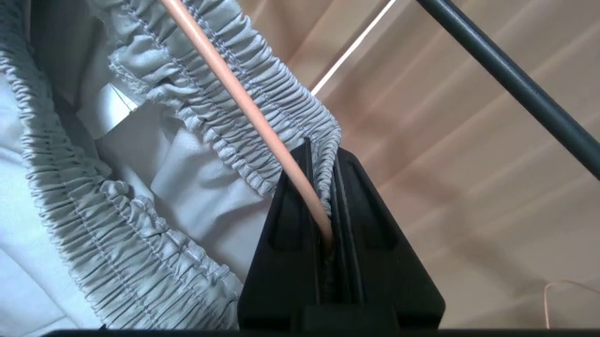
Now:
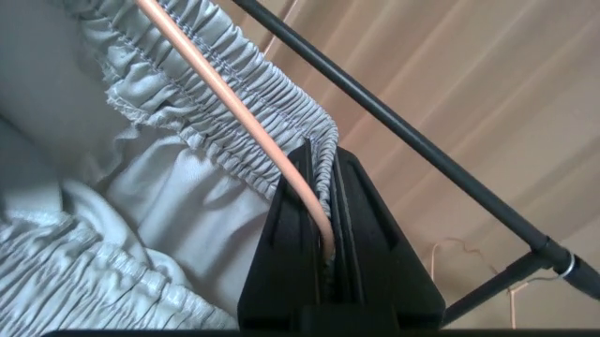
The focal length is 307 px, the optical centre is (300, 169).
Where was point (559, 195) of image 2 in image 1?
out of view
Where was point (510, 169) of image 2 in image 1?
out of view
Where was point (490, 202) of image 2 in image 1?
out of view
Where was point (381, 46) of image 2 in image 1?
[525, 32]
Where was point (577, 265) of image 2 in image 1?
out of view
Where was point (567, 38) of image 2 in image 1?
out of view
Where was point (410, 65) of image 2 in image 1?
[561, 61]
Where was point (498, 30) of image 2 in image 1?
out of view
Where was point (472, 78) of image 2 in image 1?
out of view
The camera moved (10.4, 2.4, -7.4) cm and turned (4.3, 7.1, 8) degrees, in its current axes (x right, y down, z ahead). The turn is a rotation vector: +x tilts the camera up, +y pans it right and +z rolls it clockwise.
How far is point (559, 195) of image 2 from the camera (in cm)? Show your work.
Same point in image 1: out of view, so can't triangulate
Depth ≈ 58.4 cm
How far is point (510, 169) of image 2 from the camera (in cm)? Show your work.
Same point in image 1: out of view, so can't triangulate
Depth ≈ 60.5 cm
